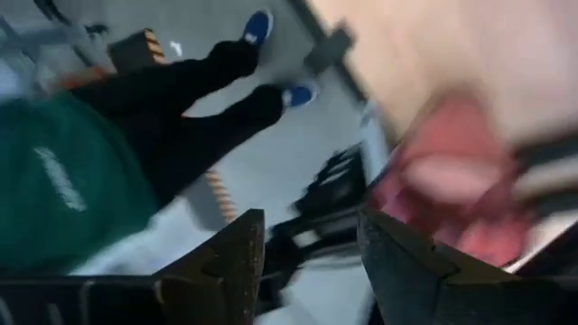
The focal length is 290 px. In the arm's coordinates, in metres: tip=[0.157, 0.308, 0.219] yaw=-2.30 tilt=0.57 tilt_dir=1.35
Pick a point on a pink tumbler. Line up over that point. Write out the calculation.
Pink tumbler: pixel (461, 176)
Spot straight below the gripper: (419, 58)
Offset right in the picture: about 0.059 m
Offset up in the picture: about -0.054 m
Picture right, in the arm's axes = (cos(yaw), sin(yaw)) = (cos(-2.30), sin(-2.30)) = (-0.666, -0.746)
Picture up, in the arm's axes = (-sin(yaw), cos(yaw)) = (0.746, -0.666)
Move = offset right * picture right + offset up * picture up = 0.059 * (-0.666, -0.746) + (-0.054) * (0.746, -0.666) = (-0.080, -0.008) m
Goal = tip + move = (0.157, 0.308) + (-0.080, -0.008) = (0.077, 0.300) m
Distance to move = sqrt((-0.080)^2 + (-0.008)^2) = 0.080 m
Lined up before the move (within 0.02 m)? 0.080 >= 0.02, so no
